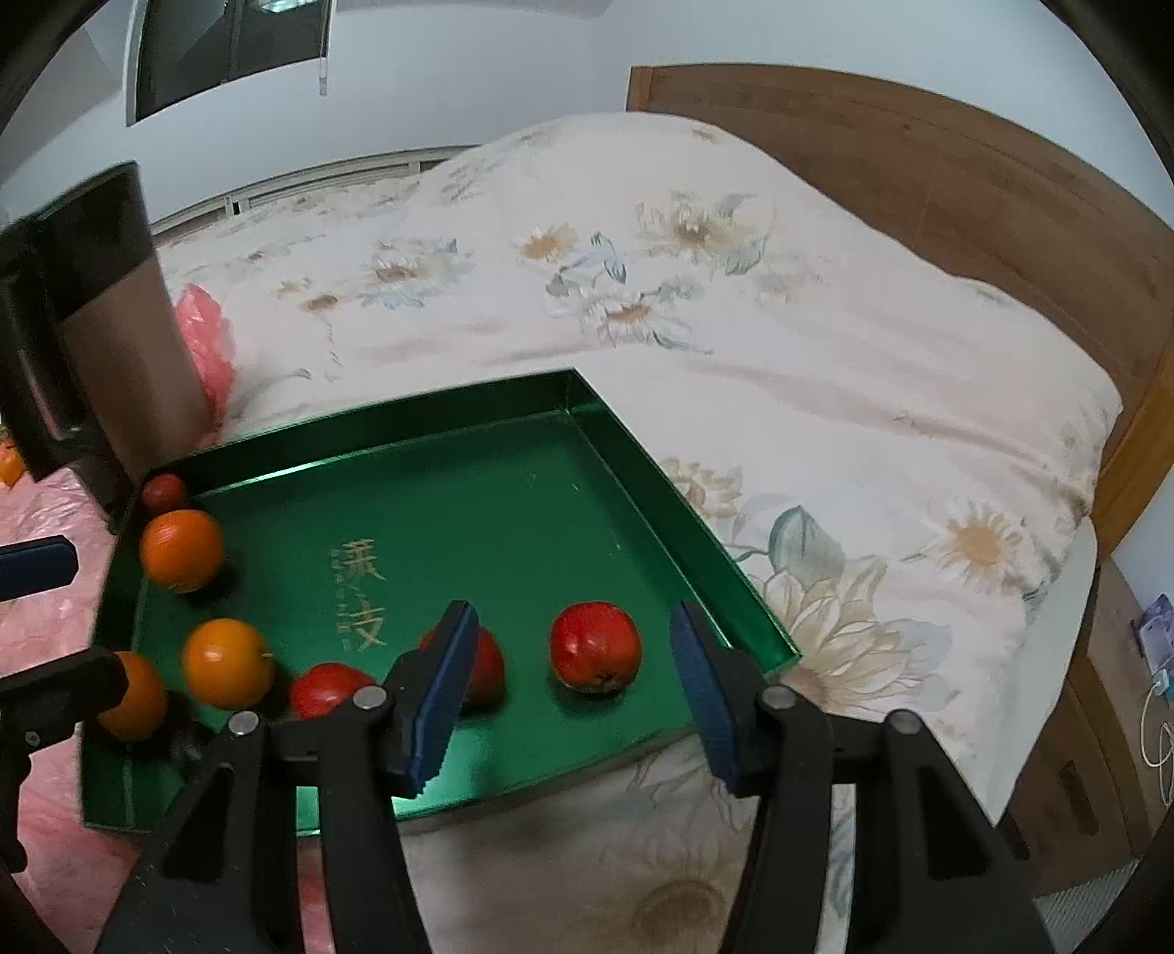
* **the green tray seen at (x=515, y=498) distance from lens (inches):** 9
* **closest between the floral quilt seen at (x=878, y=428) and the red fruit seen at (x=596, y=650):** red fruit
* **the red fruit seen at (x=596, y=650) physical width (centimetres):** 3
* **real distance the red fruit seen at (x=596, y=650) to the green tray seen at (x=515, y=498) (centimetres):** 11
